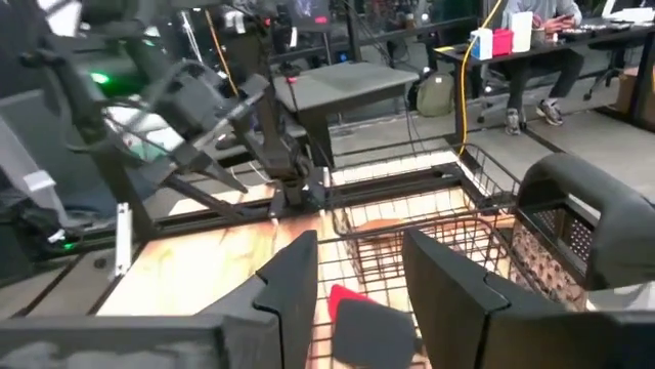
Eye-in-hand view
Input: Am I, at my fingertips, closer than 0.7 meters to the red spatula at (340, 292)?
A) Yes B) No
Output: A)
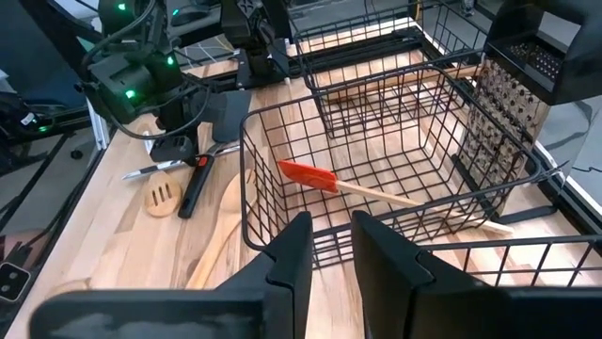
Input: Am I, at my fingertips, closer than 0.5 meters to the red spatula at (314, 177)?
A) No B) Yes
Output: B)
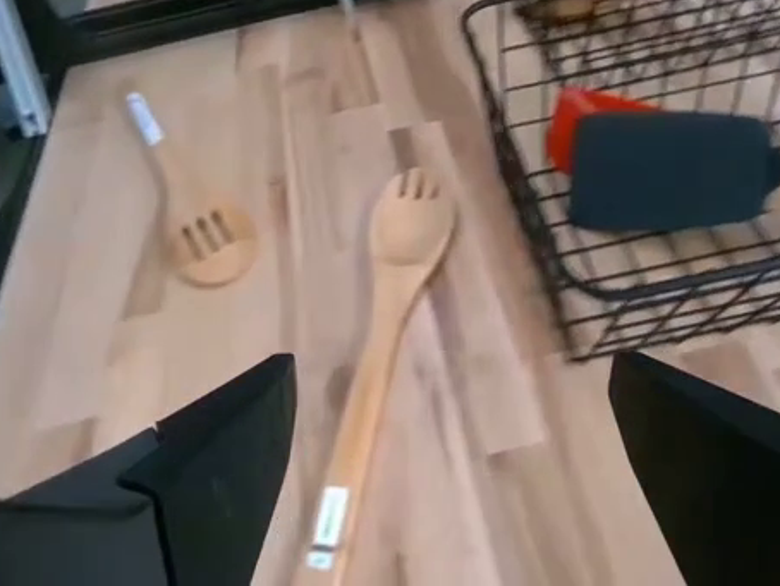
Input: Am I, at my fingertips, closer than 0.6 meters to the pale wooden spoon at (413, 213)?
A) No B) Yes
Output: B)
